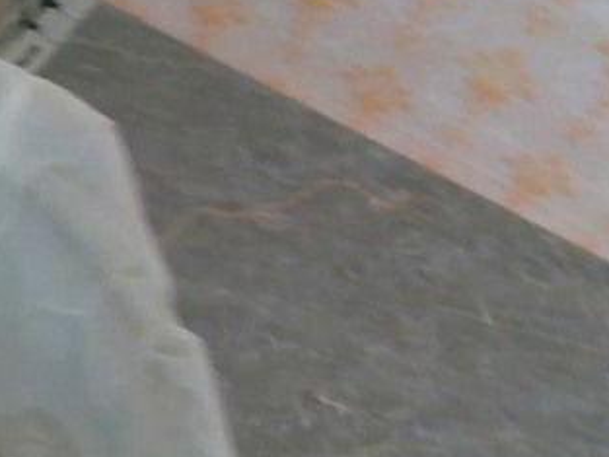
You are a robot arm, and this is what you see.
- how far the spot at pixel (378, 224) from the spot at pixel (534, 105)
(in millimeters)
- Estimated: 139 mm.
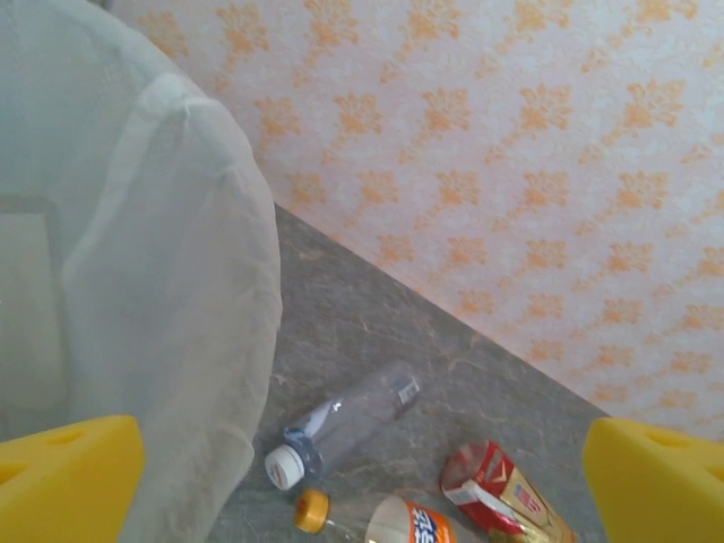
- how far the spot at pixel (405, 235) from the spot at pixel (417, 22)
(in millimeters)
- Estimated: 252 mm.
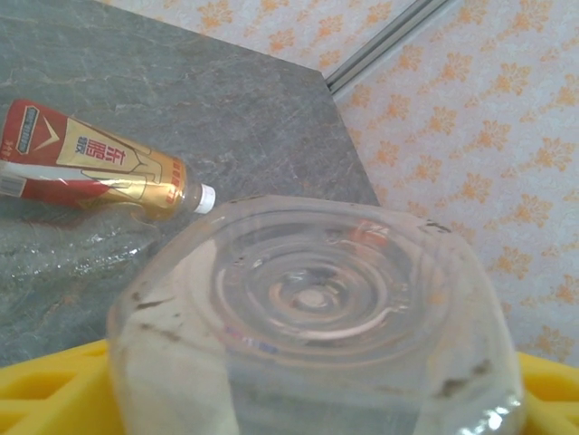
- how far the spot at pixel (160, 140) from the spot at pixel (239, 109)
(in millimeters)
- Estimated: 158 mm.
